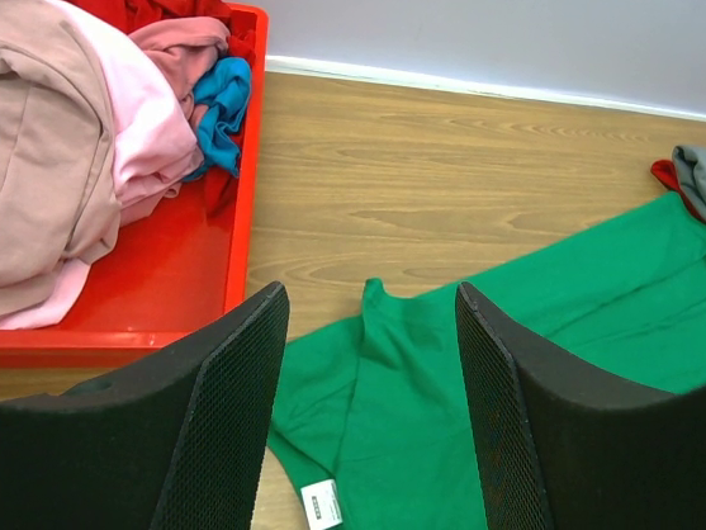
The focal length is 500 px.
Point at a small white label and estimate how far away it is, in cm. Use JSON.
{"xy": [320, 498], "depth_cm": 36.3}
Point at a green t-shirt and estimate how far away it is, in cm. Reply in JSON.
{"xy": [633, 294], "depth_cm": 55.7}
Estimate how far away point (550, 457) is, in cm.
6.3
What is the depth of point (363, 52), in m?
0.689
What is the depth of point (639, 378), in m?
0.496
